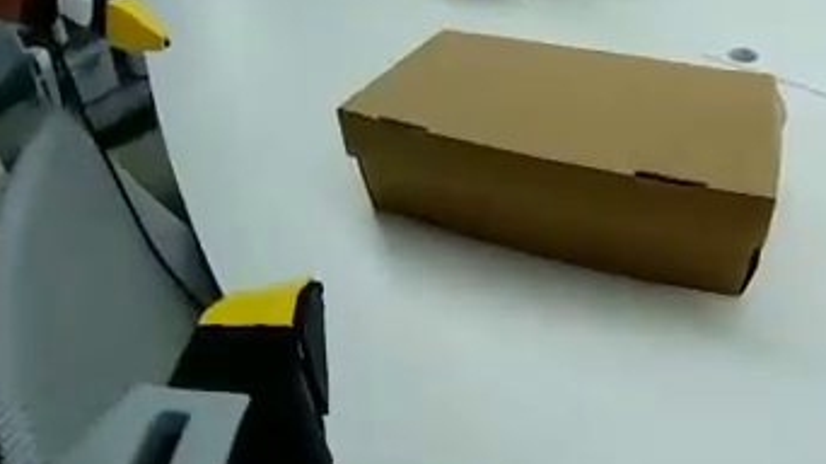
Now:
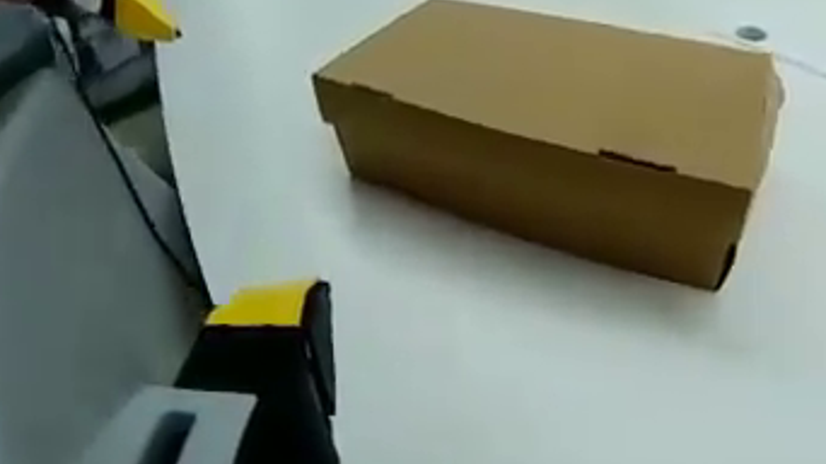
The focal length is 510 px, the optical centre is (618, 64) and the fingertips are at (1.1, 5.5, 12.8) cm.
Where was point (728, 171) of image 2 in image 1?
[751, 184]
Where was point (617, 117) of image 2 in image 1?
[635, 138]
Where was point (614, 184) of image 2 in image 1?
[633, 201]
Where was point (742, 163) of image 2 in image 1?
[761, 176]
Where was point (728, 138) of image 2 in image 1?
[744, 155]
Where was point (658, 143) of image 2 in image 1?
[683, 162]
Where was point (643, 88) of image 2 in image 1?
[661, 112]
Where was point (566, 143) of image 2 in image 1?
[600, 166]
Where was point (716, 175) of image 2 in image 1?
[743, 187]
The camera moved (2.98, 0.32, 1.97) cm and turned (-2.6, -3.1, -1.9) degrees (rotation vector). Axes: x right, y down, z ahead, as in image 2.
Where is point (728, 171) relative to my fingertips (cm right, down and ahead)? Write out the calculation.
Match in image 1: (751, 184)
Lens distortion: small
Without the rotation = (751, 184) rotated by (2.6, 3.1, 1.9) degrees = (776, 166)
Shift in x = 776 - 728 = 48 px
Pixels from centre = 776 - 618 = 158 px
Depth = (focal length × move right - pixels from centre × move ahead) / shift = (510 × 2.98 - 158 × 1.97) / 48 = (1519.8 - 311.26) / 48 = 1208.54 / 48 = 25.2 cm
Right of the camera ≈ 5.6 cm
Down from the camera ≈ 5.5 cm
From the fingertips = (right, down, depth) - fingertips = (5.6, 5.5, 25.2) - (1.1, 5.5, 12.8) = (4.5, 0.0, 12.4) cm
Would the fingertips close on that exact spot? no
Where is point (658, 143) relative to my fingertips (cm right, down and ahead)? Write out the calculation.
Match in image 1: (683, 162)
Lens distortion: small
Without the rotation = (683, 162) rotated by (2.6, 3.1, 1.9) degrees = (708, 141)
Shift in x = 708 - 658 = 50 px
Pixels from centre = 708 - 618 = 90 px
Depth = (focal length × move right - pixels from centre × move ahead) / shift = (510 × 2.98 - 90 × 1.97) / 50 = (1519.8 - 177.3) / 50 = 1342.5 / 50 = 26.9 cm
Right of the camera = (x - centre x) × depth / focal length = (658 - 618) × 26.9 / 510 = 2.1 cm
Down from the camera = (y - centre y) × depth / focal length = (143 - 64) × 26.9 / 510 = 4.2 cm
From the fingertips = (right, down, depth) - fingertips = (2.1, 4.2, 26.9) - (1.1, 5.5, 12.8) = (1.0, -1.3, 14.1) cm
Would the fingertips close on that exact spot? no
